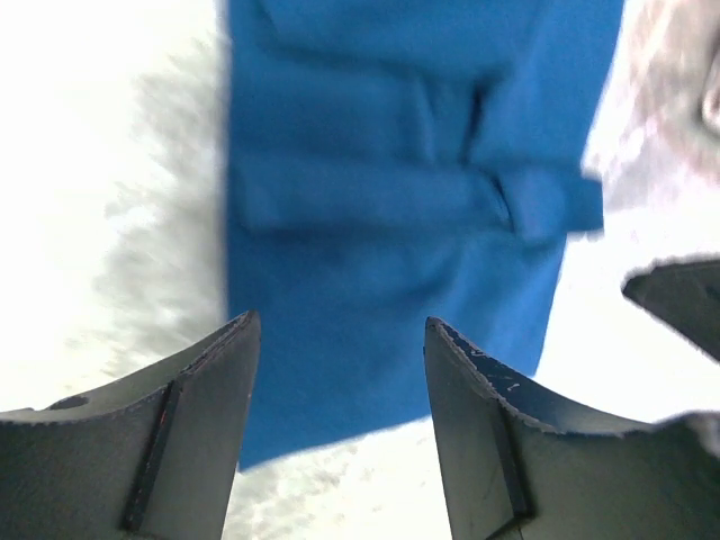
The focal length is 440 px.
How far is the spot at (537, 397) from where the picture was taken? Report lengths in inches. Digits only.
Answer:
3.2
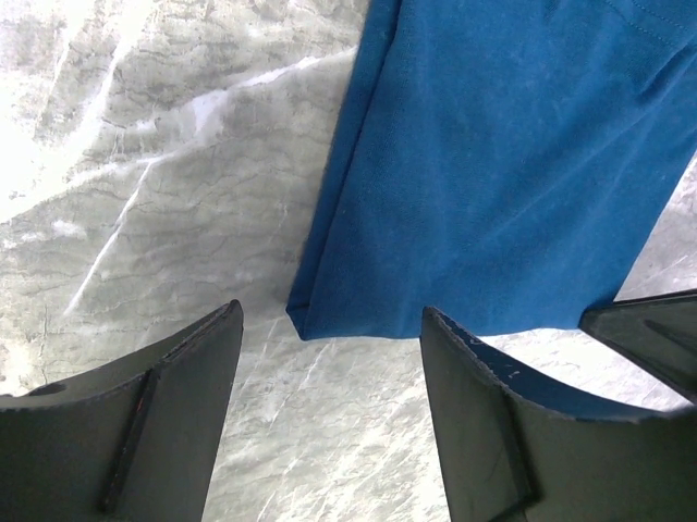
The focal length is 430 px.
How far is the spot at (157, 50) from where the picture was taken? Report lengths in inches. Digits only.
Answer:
4.8
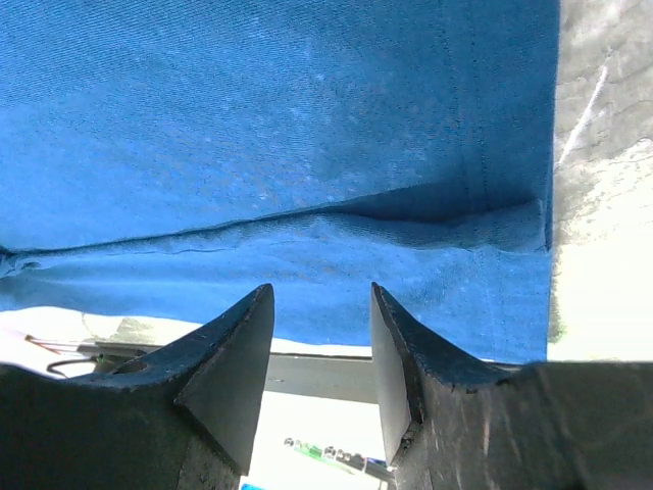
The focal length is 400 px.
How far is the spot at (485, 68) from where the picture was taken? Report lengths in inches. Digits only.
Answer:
4.1
